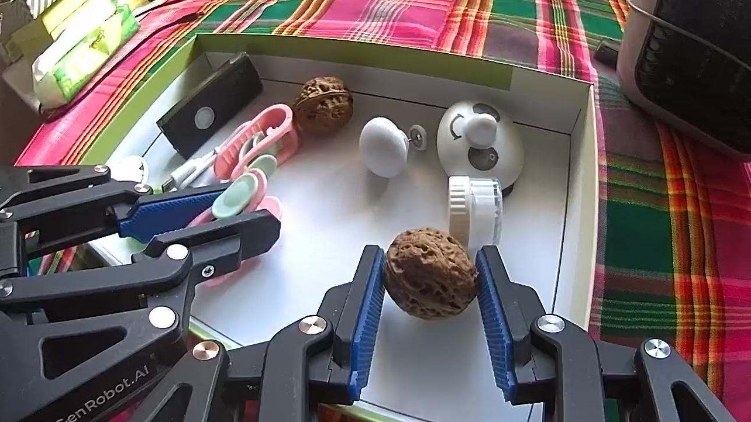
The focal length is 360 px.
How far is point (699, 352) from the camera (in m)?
0.101
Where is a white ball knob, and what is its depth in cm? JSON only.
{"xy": [382, 144], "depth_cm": 14.4}
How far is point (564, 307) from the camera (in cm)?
10.9
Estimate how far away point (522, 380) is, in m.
0.064
